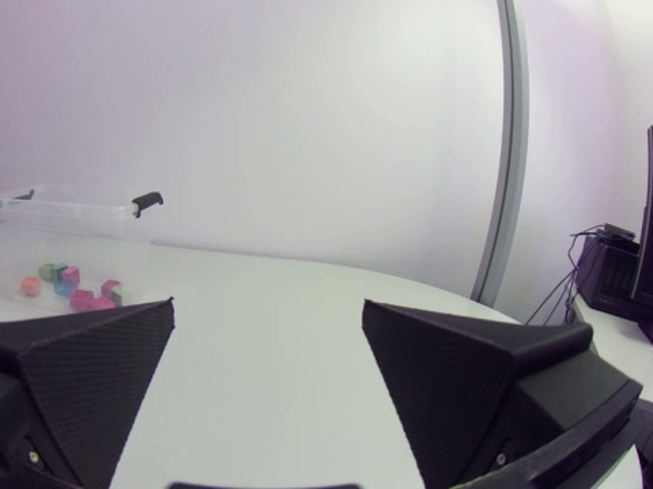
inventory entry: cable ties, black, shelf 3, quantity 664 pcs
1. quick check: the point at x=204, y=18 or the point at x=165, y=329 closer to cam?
the point at x=165, y=329
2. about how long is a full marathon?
about 42 km
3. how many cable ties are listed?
664 pcs
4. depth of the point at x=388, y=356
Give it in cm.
9.0 centimetres
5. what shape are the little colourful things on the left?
roughly cubes
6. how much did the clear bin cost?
can't tell from the photo
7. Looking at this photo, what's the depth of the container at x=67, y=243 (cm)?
30.5 centimetres
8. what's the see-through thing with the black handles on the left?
a clear plastic bin
